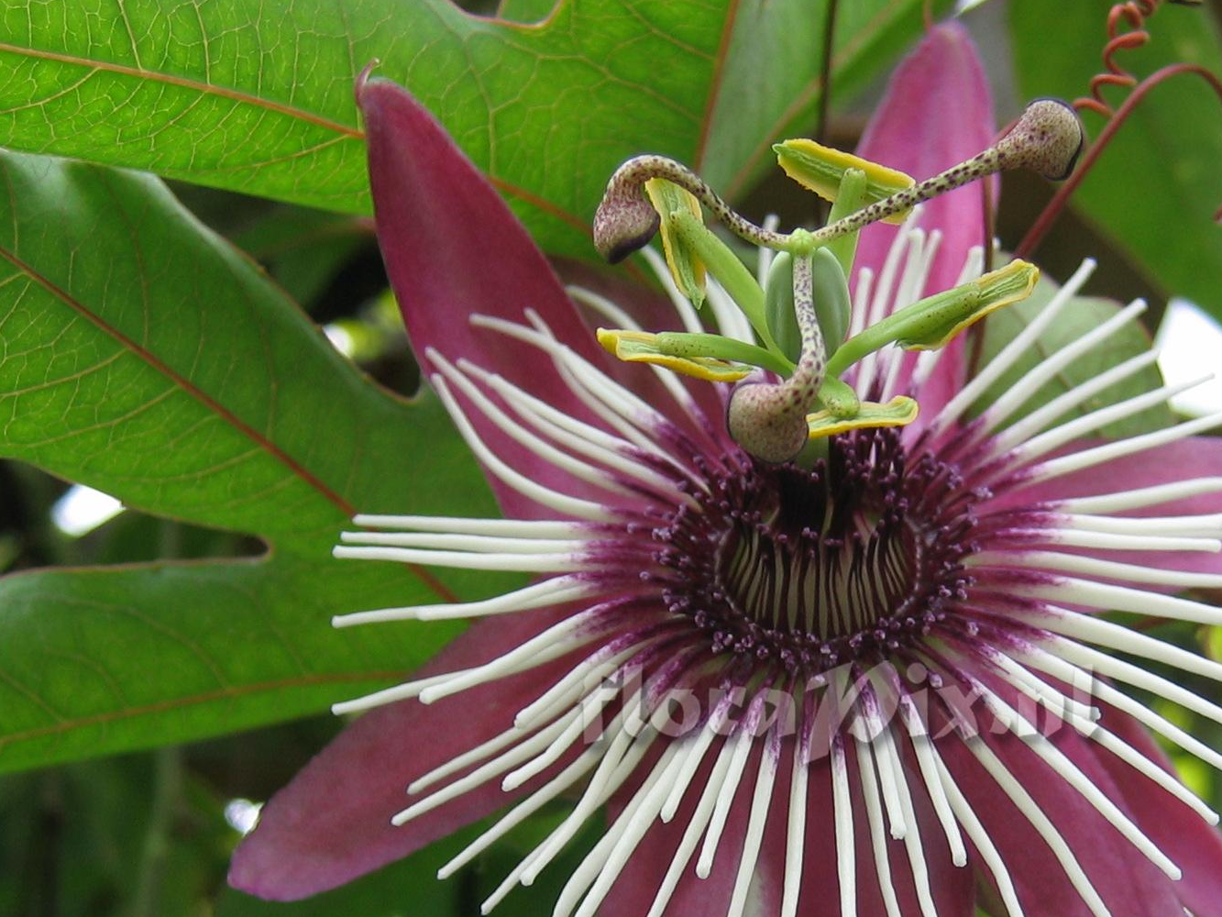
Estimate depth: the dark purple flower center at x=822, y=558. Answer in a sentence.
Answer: The camera is separated from the dark purple flower center at x=822, y=558 by 0.198 m.
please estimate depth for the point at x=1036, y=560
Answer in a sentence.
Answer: The range from the camera to the point at x=1036, y=560 is 0.192 m.
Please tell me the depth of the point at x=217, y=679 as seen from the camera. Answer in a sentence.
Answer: By my estimate, the point at x=217, y=679 is 0.199 m from the camera.
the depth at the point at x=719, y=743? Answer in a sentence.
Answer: The point at x=719, y=743 sits 0.187 m from the camera.
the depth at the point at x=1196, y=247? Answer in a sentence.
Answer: Looking through the camera, the point at x=1196, y=247 is about 0.249 m away.
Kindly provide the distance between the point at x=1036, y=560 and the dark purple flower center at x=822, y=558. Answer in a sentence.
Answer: Taking depth into account, the point at x=1036, y=560 and the dark purple flower center at x=822, y=558 are 0.018 m apart.
